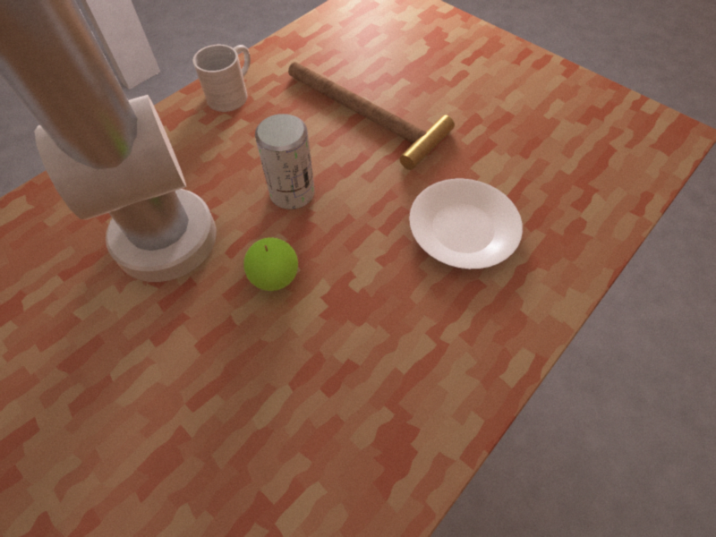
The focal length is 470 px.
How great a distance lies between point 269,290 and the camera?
59.0cm

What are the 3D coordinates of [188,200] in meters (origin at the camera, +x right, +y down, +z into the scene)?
(-0.232, -0.093, 0.648)

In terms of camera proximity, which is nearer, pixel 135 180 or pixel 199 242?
pixel 135 180

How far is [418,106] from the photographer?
79.5 centimetres

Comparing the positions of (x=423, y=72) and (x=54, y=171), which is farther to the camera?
(x=423, y=72)

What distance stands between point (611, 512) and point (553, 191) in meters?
0.95

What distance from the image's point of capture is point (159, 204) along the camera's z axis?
21.82 inches

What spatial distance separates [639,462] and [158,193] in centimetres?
134.8

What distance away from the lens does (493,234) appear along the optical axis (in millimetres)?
655

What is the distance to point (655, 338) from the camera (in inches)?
56.54

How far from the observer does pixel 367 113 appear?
2.499 feet

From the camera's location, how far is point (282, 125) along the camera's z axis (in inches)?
23.55

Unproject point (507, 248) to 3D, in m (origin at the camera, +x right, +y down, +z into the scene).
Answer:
(0.198, -0.027, 0.628)

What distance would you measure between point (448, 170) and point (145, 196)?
1.403 ft

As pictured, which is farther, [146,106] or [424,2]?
[424,2]

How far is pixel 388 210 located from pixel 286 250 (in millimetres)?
176

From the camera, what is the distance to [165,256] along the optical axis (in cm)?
60.1
